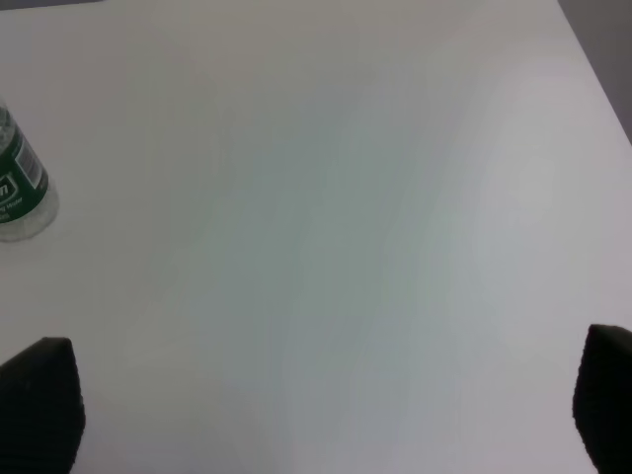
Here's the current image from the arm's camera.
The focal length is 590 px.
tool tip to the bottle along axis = 28 cm
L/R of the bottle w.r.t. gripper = Left
